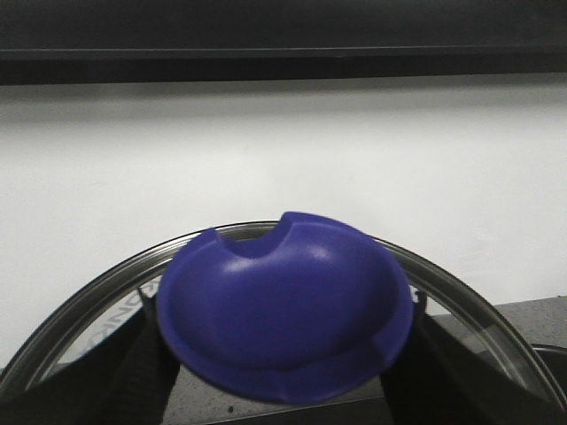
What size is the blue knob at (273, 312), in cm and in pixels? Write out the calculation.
Real span ≈ 5.6 cm
Endpoints: (164, 337), (407, 283)
Span in the image = √((407 - 164)² + (337 - 283)²) = 249 px
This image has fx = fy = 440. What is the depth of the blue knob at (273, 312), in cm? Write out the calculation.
Distance from the camera = focal length · real span / span in the image = 440 · 5.6 / 249 = 9.9 cm
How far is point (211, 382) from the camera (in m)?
0.09
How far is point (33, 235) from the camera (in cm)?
39.1
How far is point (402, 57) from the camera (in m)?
0.33
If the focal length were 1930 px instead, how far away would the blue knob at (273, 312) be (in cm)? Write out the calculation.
Distance from the camera = focal length · real span / span in the image = 1930 · 5.6 / 249 = 43.4 cm
